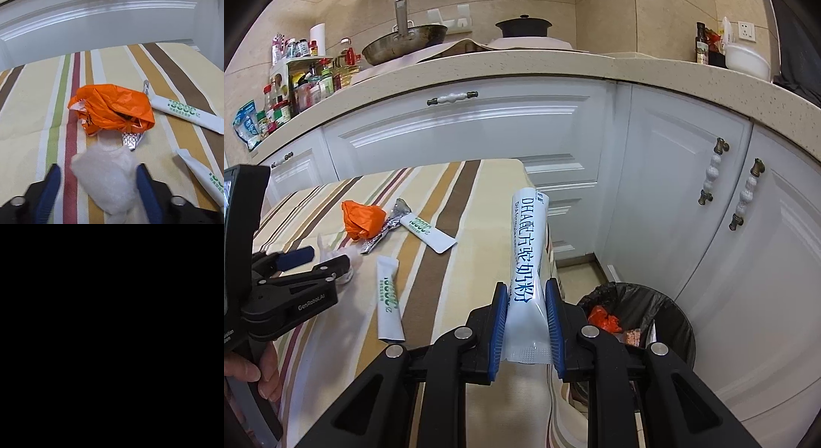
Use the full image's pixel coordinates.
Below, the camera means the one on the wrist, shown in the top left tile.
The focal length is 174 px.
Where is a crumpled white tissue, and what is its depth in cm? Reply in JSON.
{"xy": [107, 182], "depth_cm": 11.6}
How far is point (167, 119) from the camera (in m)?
0.174
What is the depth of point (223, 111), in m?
0.168
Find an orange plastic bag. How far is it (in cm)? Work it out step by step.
Location: (113, 109)
Edge pixels: (109, 84), (112, 129)
Size in the image = sqrt((112 - 109)**2 + (129 - 84)**2) = 45 px
Actual size ~ 3.7 cm
Depth = focal length * actual size / size in the image = 174 * 3.7 / 45 = 14.3 cm
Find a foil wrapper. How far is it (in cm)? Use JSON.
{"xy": [131, 140], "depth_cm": 15.4}
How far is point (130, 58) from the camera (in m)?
0.281
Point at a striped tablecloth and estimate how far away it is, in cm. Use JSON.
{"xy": [0, 123], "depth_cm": 21.6}
